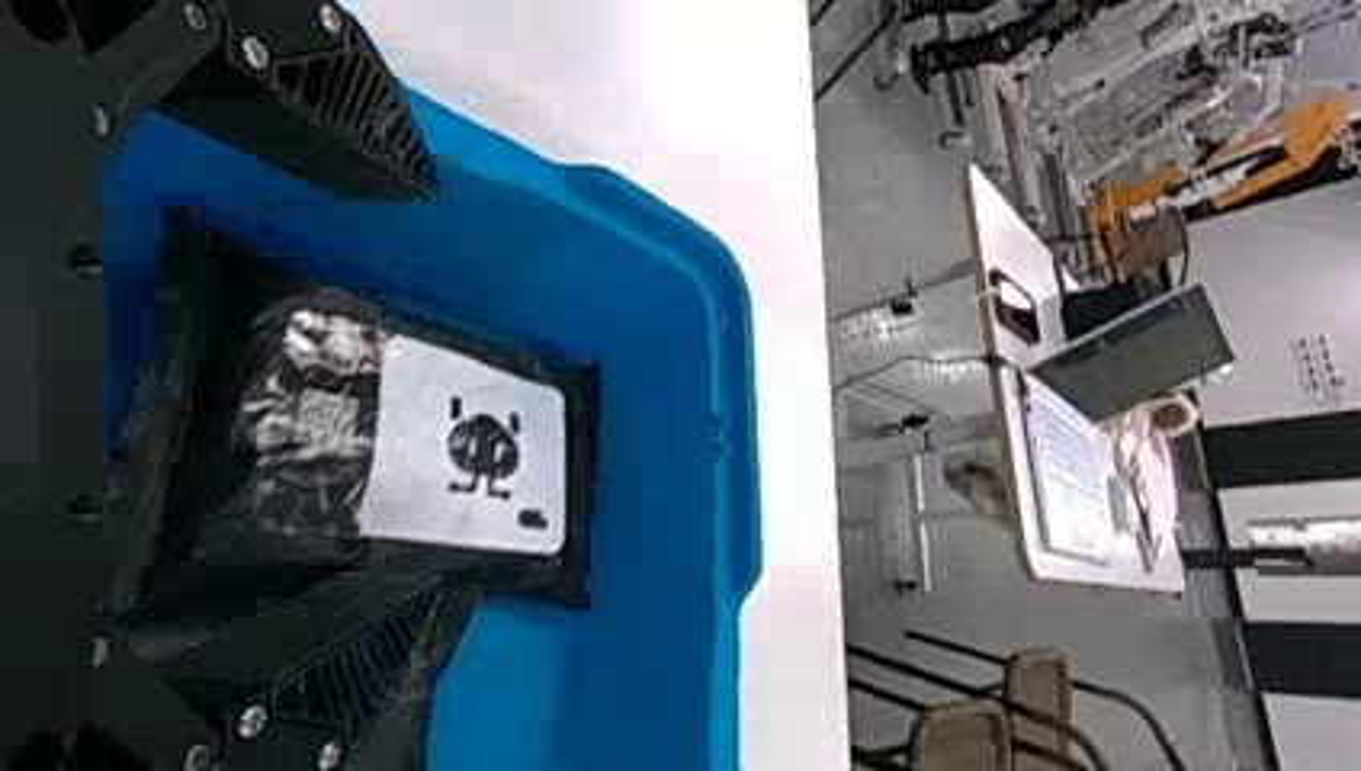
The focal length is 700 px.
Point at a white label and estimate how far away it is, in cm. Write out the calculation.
Location: (470, 457)
Edges: (459, 543), (482, 365)
Size in pixels = √((482 - 459)² + (543 - 365)²) = 179 px
True size ≈ 5.4 cm
Distance = focal length × true size / size in pixels = 700 × 5.4 / 179 = 21.1 cm
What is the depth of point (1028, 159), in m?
4.21
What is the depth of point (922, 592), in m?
2.00
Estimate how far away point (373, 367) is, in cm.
18.6
